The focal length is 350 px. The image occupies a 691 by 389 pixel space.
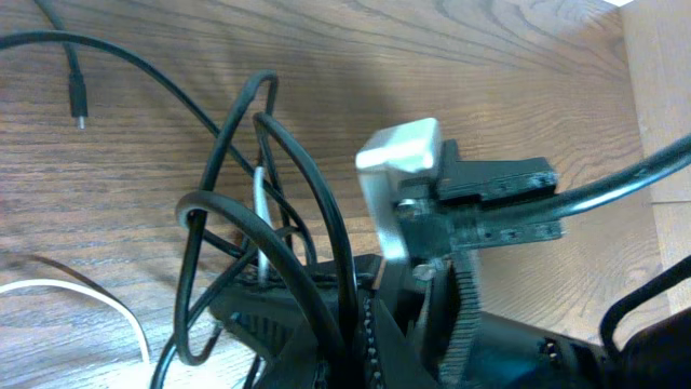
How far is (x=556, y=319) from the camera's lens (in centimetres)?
48.3

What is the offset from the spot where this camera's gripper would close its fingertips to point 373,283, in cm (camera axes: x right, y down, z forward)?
(1.2, 0.4, 5.4)

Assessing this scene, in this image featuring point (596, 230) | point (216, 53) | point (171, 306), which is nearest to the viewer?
point (171, 306)

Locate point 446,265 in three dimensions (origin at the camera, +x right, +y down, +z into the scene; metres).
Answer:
(0.029, 0.021, 0.103)

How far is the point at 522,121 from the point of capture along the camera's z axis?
0.48 metres

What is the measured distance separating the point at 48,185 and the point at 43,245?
0.04 metres

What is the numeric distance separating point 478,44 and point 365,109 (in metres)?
0.21

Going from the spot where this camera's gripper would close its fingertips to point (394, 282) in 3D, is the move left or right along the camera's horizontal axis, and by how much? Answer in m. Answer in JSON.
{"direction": "right", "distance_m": 0.020}

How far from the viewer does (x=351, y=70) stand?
332mm

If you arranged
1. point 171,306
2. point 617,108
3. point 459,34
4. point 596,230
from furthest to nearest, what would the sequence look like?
point 617,108
point 596,230
point 459,34
point 171,306

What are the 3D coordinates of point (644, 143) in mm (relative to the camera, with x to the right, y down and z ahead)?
(599, -105, 703)

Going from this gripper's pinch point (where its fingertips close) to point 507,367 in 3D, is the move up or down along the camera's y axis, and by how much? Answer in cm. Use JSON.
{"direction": "down", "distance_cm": 2.9}

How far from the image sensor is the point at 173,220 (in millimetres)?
239

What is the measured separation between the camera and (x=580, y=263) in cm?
53.1

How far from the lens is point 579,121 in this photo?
1.871 feet

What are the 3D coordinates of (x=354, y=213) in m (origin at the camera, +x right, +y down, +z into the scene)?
(0.006, 0.017, 0.319)

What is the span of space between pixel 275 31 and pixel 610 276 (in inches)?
25.06

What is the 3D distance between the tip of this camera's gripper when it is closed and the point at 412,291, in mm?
56

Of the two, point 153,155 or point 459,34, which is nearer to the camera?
point 153,155

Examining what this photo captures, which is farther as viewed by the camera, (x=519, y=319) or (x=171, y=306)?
(x=519, y=319)

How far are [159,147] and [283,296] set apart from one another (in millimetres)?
158

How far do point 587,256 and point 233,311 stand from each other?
1.907 ft

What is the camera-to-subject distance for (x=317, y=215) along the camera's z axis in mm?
299

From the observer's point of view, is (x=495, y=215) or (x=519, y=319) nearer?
(x=495, y=215)

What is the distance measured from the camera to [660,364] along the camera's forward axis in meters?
0.10

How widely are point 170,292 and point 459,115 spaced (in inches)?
13.56

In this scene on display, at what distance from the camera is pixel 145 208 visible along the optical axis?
231mm
